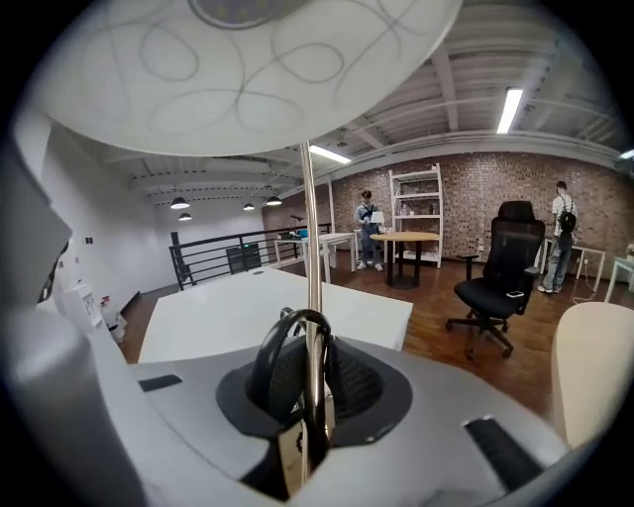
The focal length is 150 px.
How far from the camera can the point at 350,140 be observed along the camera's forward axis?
2.955 m

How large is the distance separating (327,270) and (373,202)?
8.570 feet

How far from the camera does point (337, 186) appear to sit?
4.516 meters

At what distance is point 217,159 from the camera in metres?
2.553

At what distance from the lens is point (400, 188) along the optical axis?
323.3 centimetres

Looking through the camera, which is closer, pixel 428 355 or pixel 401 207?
pixel 428 355

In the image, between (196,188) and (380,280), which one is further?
(196,188)

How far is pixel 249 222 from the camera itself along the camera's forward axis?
5848mm

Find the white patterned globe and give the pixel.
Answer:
[247, 70]

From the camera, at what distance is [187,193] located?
4113mm

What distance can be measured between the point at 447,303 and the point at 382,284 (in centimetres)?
97.0

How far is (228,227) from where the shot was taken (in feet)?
17.710

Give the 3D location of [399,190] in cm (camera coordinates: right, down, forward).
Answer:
(196.3, -160.6, 322.5)

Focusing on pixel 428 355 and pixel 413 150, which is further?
pixel 413 150

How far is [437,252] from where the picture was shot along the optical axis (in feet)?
9.585

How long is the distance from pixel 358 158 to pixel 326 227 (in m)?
2.411

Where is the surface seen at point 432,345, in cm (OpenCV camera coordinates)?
(94.6, 74.7, 96.3)

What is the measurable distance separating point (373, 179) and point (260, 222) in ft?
15.607
